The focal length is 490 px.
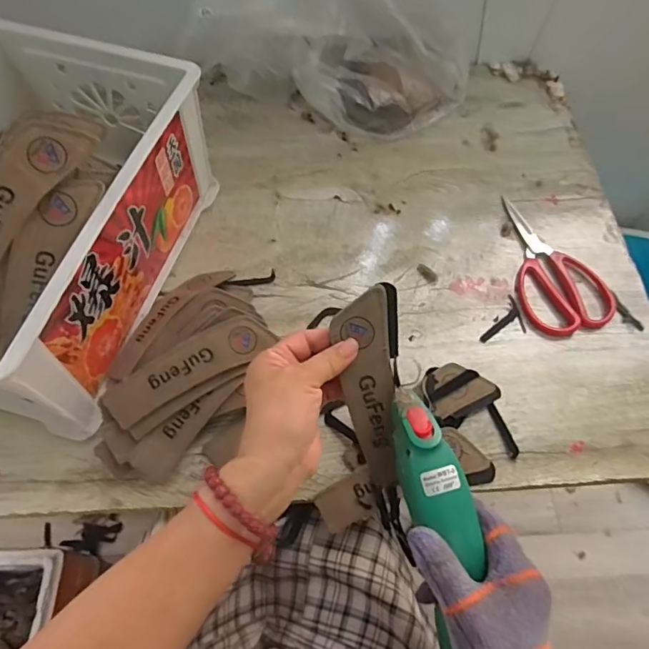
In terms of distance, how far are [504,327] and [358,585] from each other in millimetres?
296

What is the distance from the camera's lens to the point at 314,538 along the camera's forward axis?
44.3cm

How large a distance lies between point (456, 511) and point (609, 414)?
0.251m

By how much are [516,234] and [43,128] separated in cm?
49.2

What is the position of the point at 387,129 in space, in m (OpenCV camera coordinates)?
(0.083, -0.257, 0.650)

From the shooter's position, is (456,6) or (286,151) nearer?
(286,151)

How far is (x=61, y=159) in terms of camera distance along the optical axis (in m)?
0.363

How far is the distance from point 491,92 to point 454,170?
17.4 centimetres

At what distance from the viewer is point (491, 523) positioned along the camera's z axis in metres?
0.338

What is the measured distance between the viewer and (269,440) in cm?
31.0

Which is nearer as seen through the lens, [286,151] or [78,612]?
[78,612]

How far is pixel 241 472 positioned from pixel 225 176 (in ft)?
1.377

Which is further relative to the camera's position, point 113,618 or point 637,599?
point 637,599

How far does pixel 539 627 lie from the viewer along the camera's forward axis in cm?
29.5

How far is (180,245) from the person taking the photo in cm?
55.7

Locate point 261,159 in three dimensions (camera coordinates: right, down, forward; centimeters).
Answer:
(-8.2, -21.3, 63.6)

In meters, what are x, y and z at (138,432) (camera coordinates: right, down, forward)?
(-0.160, 0.092, 0.422)

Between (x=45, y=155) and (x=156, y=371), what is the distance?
18.6 centimetres

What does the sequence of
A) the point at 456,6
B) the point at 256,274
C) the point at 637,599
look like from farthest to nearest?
the point at 637,599 > the point at 456,6 > the point at 256,274

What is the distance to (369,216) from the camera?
0.594 m

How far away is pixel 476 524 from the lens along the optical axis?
336 mm

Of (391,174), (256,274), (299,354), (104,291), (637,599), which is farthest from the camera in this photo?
(637,599)

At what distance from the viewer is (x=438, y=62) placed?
65.1cm
